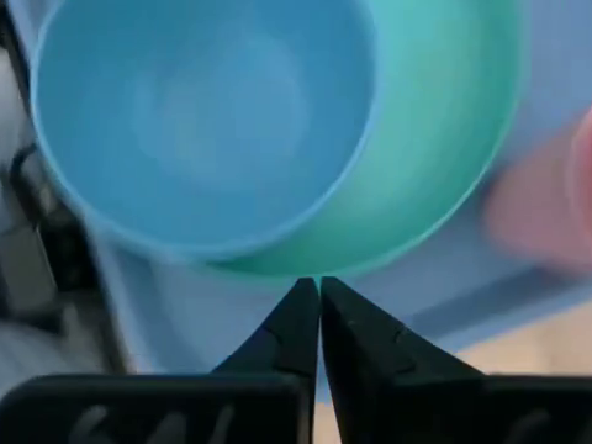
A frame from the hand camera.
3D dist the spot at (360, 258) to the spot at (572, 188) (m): 0.098
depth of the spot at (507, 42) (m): 0.219
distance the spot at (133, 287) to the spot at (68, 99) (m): 0.113
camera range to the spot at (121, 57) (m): 0.190
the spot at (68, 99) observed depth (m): 0.172
